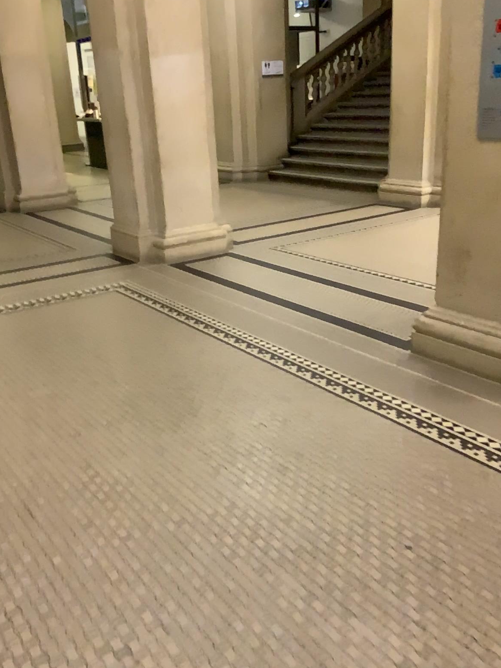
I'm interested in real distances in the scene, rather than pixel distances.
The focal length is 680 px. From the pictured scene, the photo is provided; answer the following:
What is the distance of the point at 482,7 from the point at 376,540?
2461 mm

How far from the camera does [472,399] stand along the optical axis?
3.30m

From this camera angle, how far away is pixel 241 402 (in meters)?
3.41

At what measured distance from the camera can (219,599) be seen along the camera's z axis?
2.08 meters

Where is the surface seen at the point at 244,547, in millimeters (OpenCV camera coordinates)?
(-19, 730, 2316)

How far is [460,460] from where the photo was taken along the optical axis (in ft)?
9.09

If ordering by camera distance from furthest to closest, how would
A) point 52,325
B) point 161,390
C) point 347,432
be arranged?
point 52,325 > point 161,390 > point 347,432

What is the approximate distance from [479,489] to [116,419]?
170cm

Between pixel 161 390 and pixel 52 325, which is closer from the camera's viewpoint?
pixel 161 390

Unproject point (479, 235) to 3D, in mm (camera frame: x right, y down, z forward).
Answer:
(1174, -502, 3513)

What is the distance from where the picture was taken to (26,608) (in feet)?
6.81

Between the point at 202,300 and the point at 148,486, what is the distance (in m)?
2.43

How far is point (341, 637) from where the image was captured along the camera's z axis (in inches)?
75.2

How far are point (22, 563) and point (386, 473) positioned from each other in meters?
1.39

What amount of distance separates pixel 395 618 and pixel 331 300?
3.10m

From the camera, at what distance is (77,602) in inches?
82.4

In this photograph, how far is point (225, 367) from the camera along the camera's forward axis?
3843 mm

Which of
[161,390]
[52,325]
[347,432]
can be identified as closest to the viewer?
[347,432]

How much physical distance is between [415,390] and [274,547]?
1.43 m

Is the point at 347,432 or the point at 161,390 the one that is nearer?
the point at 347,432

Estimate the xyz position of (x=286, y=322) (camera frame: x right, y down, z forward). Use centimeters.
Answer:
(24, -7, 449)

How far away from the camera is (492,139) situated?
130 inches
